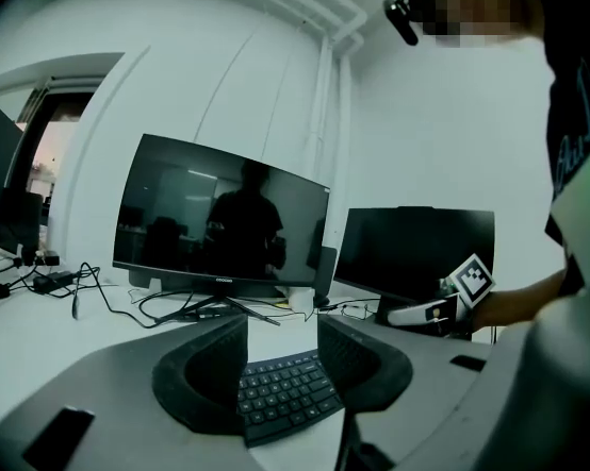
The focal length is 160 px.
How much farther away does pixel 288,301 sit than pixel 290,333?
20.8 cm
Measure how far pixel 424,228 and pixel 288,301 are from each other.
56.5 cm
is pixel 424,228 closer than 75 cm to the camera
yes
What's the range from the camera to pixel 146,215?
30.8 cm
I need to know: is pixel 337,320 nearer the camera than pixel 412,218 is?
yes
